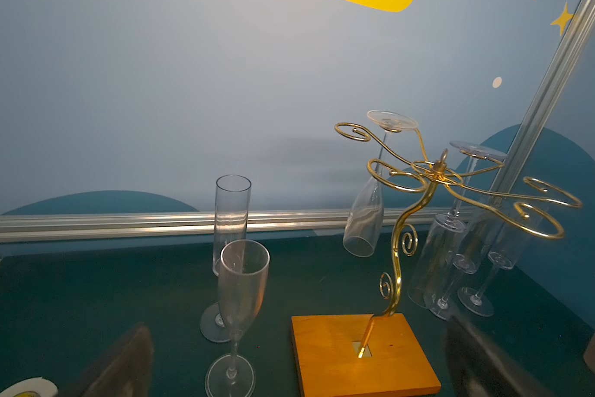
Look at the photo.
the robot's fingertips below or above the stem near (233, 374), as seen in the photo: above
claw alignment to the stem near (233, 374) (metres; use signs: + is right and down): -0.084, 0.332
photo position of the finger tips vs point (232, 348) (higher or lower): higher
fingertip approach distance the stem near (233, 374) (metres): 0.169
